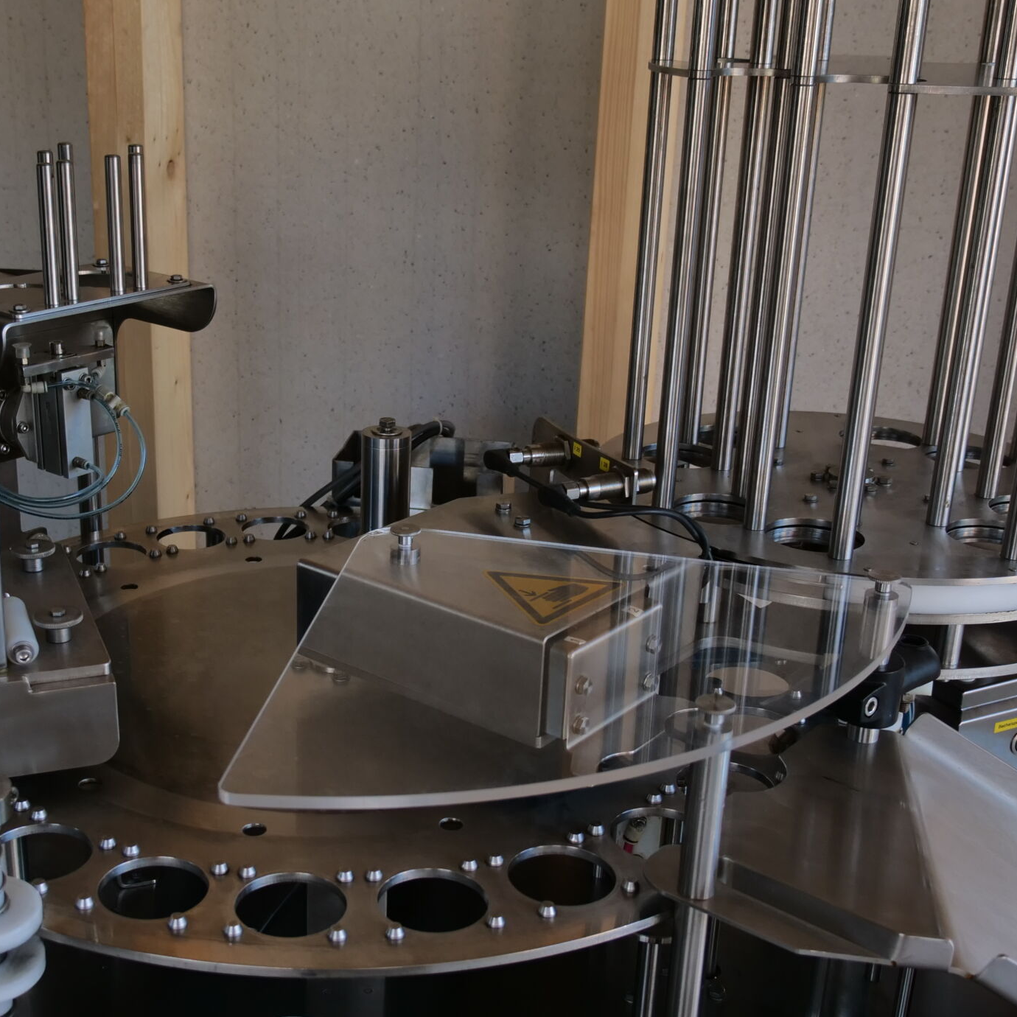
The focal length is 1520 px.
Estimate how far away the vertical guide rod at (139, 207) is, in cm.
112.1
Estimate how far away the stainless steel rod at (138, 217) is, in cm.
112.1
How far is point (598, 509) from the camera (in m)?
1.066
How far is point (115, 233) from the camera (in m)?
1.094
